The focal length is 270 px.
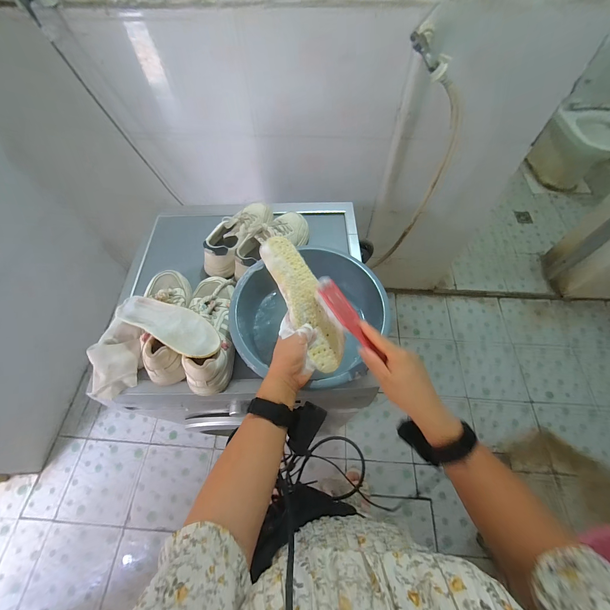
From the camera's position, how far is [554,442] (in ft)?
4.117

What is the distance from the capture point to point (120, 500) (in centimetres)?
116.5

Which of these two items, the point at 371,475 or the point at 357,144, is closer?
the point at 357,144

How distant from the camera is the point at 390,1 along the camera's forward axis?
0.659 metres

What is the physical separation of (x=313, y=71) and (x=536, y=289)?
1.783 meters

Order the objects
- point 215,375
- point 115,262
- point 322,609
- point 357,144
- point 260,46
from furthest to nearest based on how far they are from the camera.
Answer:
point 115,262 > point 357,144 > point 260,46 > point 215,375 > point 322,609

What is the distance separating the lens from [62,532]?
1.101 metres

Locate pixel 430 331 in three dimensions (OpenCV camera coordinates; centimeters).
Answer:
(72.1, 15.3, 154.9)

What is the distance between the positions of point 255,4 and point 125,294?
77.7 cm

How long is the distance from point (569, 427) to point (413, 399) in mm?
1563

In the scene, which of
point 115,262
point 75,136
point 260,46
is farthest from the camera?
point 115,262

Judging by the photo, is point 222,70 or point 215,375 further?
point 222,70

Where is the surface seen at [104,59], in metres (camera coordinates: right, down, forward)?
(-0.578, -0.707, 0.777)

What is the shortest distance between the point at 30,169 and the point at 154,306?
110.4 centimetres

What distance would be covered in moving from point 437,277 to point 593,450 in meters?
1.084

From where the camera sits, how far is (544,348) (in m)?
1.460

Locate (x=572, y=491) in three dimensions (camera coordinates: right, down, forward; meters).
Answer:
(1.169, 0.814, 1.180)

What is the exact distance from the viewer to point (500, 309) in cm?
162.0

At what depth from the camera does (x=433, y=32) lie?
2.046ft

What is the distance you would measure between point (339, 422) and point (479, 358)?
88.9 cm

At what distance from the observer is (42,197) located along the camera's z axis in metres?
1.144

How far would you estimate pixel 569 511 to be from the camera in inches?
45.47

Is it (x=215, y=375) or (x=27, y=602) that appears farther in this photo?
(x=27, y=602)
